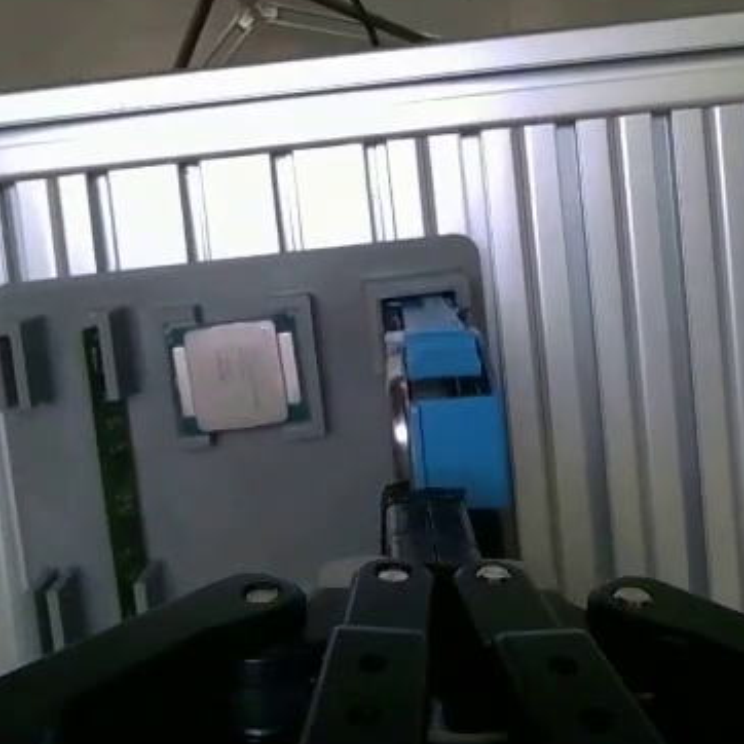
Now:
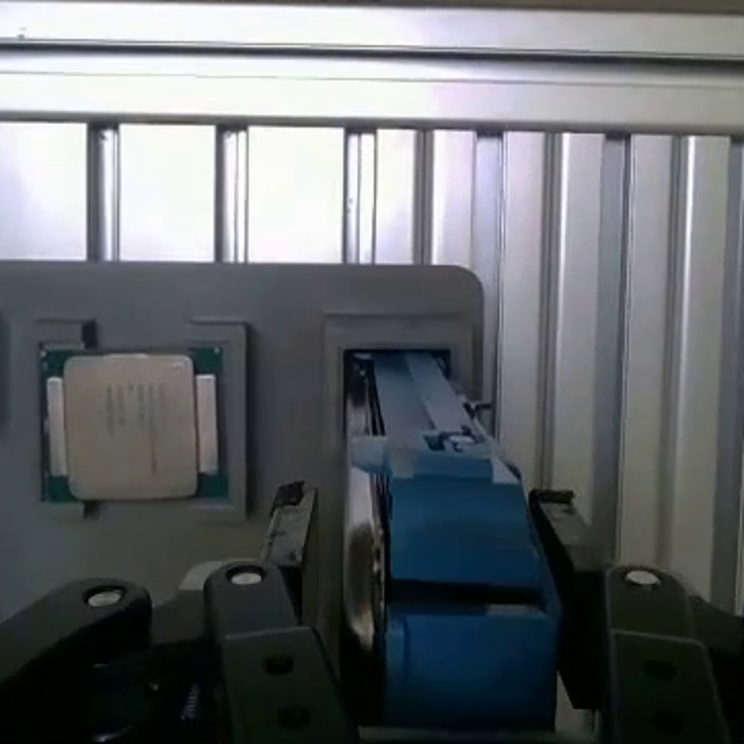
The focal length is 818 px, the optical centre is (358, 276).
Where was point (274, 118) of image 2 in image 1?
[309, 143]
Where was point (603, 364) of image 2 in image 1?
[575, 294]
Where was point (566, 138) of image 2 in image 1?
[527, 130]
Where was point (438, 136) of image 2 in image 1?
[432, 140]
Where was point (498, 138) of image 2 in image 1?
[477, 136]
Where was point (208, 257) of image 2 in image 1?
[274, 249]
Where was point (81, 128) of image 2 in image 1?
[172, 167]
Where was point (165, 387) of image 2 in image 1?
[257, 345]
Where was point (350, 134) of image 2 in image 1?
[367, 147]
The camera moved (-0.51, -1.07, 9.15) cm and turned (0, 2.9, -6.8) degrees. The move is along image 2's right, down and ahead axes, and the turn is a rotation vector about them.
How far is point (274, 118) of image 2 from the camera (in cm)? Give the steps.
In image 1: (309, 143)
Lens distortion: small
With the camera's turn undone = (309, 143) rotated by (0, -2.9, 6.8) degrees = (284, 135)
Parallax in y = 135 - 118 = 17 px
Pixels from centre = 135 - 276 = -141 px
Depth = (focal length * move down - pixels from centre * move ahead) / parallax = (818 * (-1.07) - (-141) * 9.15) / 17 = (-875.26 - (-1290.15)) / 17 = 414.89 / 17 = 24.4 cm
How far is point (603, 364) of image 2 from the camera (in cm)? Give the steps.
In image 1: (575, 294)
Lens distortion: small
With the camera's turn undone = (575, 294) rotated by (0, -2.9, 6.8) degrees = (528, 317)
Parallax in x = 528 - 603 = -75 px
Pixels from centre = 528 - 358 = 170 px
Depth = (focal length * move right - pixels from centre * move ahead) / parallax = (818 * (-0.51) - 170 * 9.15) / (-75) = (-417.18 - 1555.5) / (-75) = -1972.68 / (-75) = 26.3 cm
